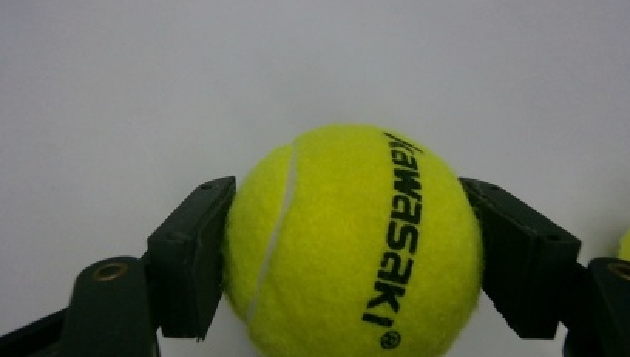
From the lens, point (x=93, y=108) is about 16.2cm away.
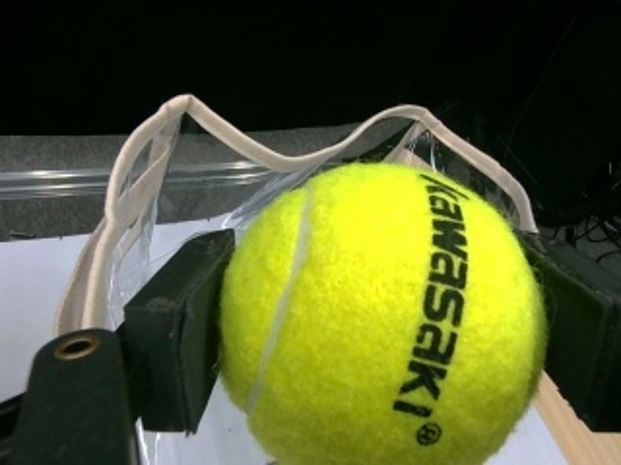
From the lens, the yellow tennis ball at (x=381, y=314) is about 6.5cm away.
